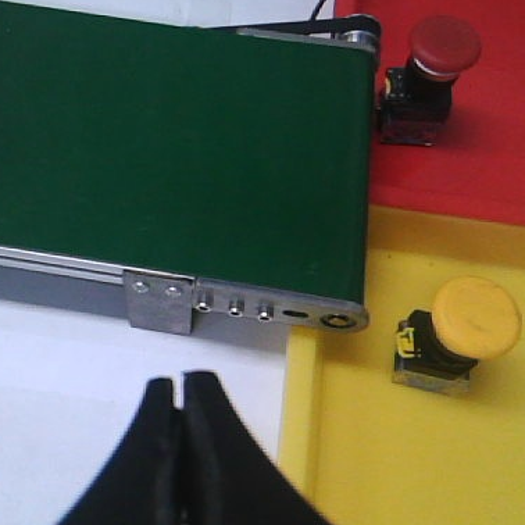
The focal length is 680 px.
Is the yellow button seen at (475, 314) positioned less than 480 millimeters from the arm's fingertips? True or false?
True
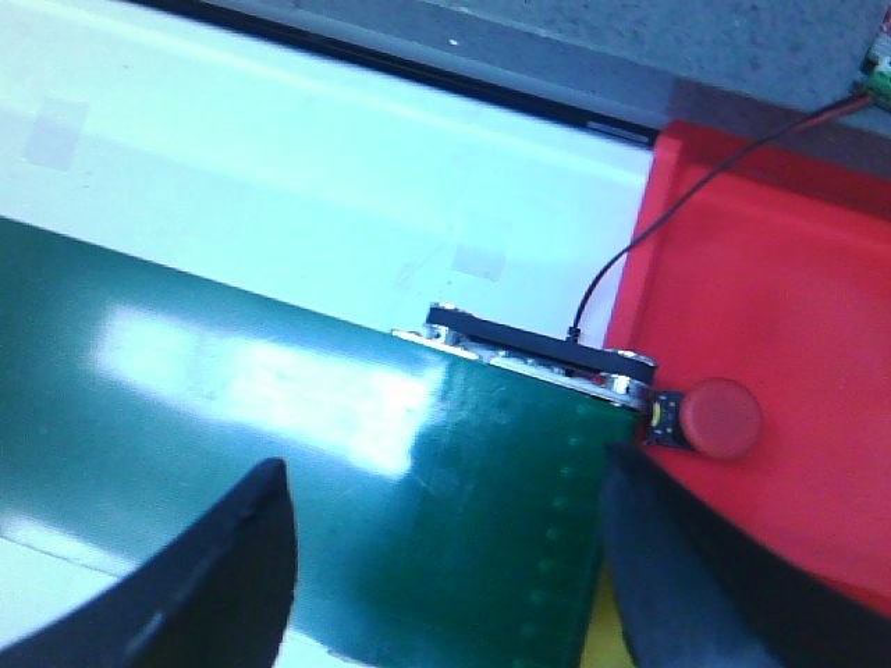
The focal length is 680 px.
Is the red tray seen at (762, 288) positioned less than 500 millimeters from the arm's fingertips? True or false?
True
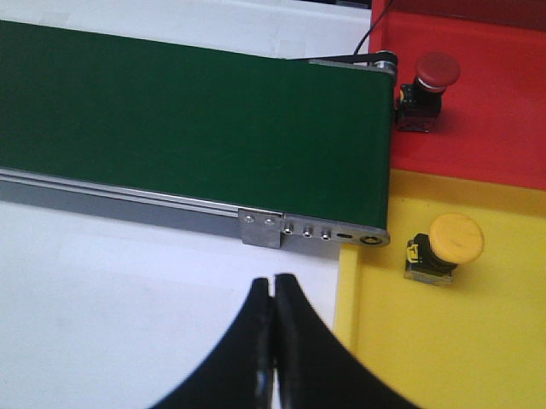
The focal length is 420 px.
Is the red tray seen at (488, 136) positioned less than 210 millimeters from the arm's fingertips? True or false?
False
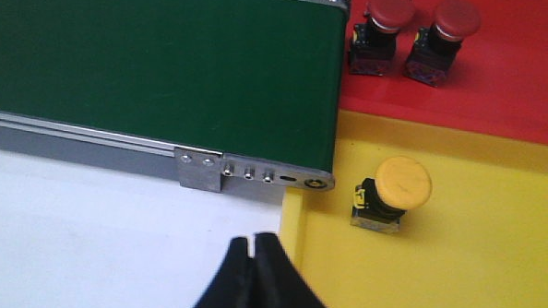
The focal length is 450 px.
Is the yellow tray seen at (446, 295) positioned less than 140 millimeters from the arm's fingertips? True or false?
False
